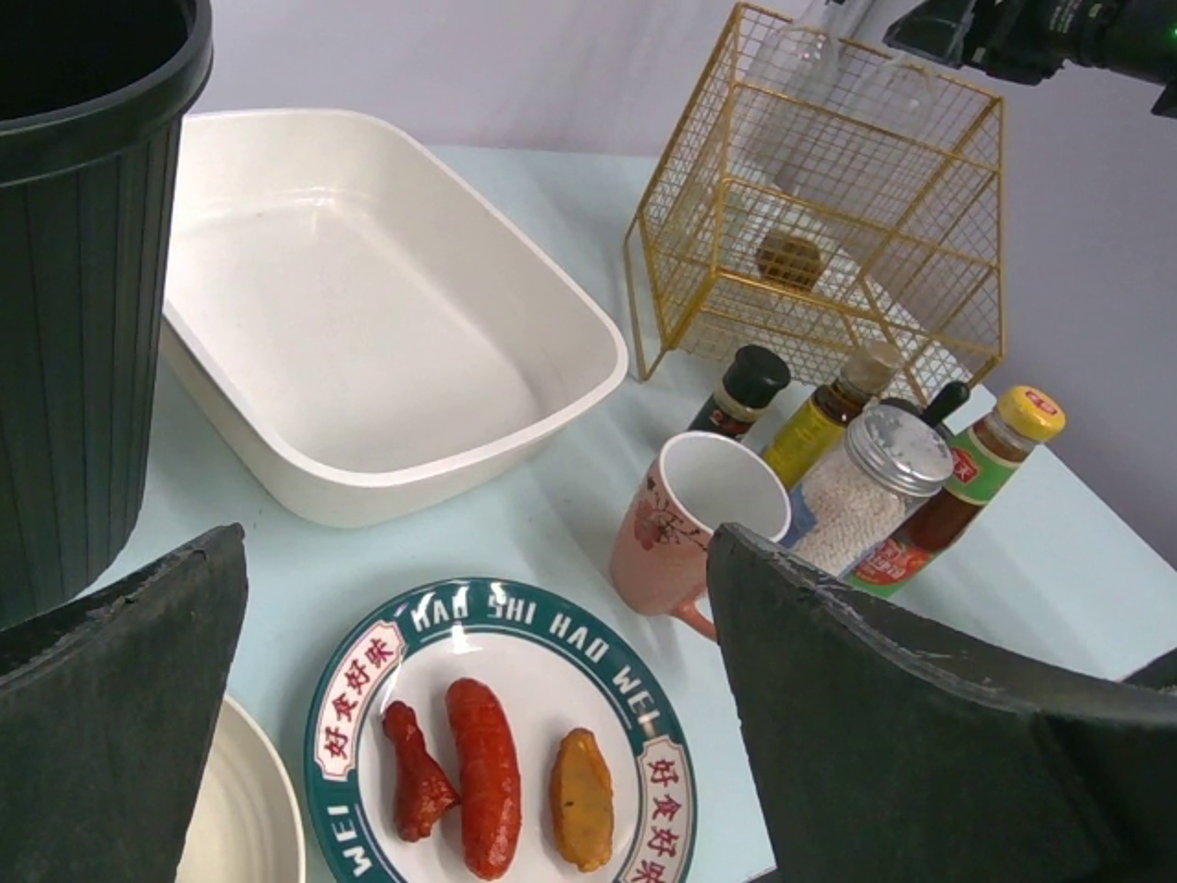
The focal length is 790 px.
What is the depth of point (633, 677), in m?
0.44
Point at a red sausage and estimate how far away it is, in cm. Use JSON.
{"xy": [486, 749], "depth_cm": 37.9}
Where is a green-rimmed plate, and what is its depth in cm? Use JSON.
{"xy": [486, 630], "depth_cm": 44.5}
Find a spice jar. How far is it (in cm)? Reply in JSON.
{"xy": [881, 473], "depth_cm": 43.7}
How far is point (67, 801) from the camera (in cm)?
8.6
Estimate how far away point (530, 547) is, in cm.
51.0
